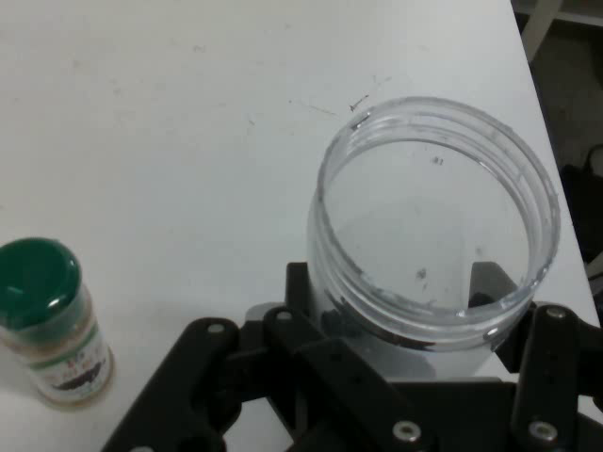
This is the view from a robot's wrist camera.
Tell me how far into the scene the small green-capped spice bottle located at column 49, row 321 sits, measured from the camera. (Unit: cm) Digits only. 21.0
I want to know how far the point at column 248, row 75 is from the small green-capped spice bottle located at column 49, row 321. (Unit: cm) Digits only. 26.0
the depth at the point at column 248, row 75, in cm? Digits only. 41.9
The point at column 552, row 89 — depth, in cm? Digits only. 121.9
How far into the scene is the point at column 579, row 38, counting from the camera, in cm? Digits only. 126.8
